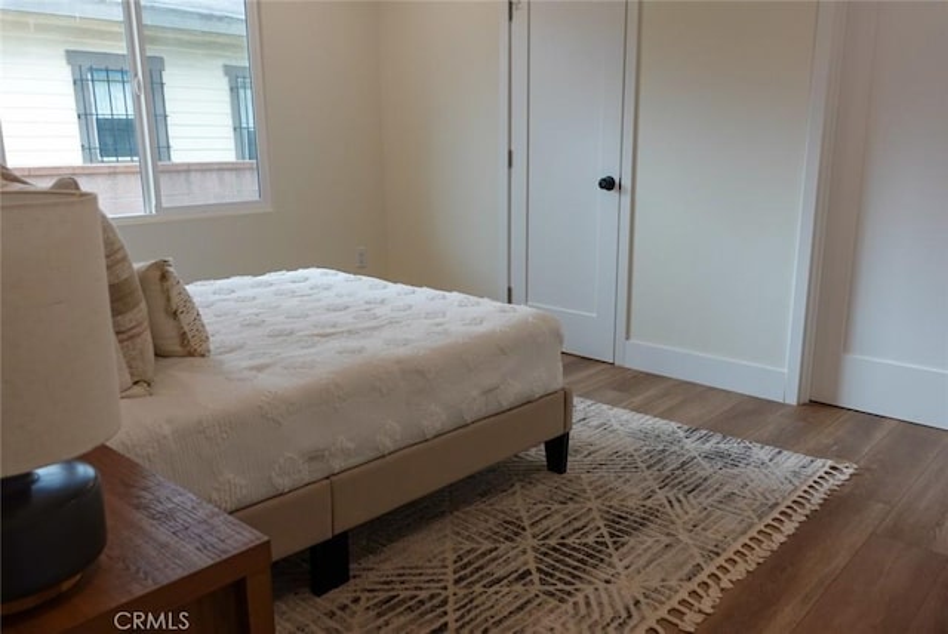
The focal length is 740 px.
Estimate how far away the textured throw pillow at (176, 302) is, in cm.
200.6
